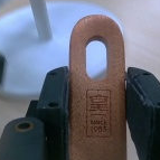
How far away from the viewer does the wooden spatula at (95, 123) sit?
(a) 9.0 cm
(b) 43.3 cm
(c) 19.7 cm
a
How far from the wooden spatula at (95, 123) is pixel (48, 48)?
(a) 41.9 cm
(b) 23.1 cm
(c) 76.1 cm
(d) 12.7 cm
b
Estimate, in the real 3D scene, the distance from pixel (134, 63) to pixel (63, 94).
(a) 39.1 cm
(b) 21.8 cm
b
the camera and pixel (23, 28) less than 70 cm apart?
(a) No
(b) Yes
b
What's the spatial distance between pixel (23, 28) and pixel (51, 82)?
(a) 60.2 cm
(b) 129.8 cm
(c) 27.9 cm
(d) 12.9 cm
c
